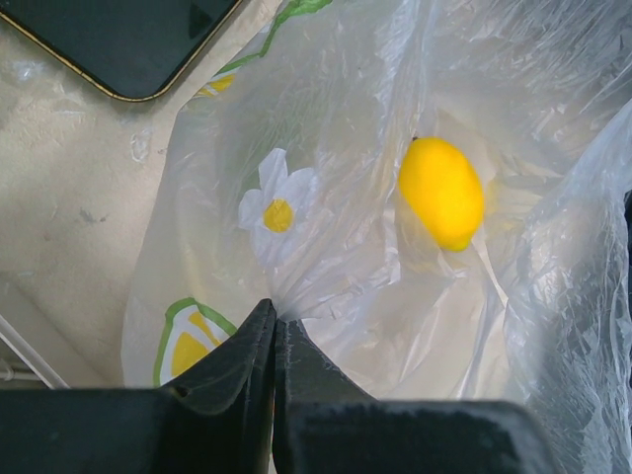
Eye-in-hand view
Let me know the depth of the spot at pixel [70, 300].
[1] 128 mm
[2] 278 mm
2
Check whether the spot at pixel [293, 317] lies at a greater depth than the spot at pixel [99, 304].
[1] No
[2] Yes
1
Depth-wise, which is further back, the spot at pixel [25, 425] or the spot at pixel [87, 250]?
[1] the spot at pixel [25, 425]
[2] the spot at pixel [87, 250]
2
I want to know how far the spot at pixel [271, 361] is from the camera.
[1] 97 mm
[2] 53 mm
1
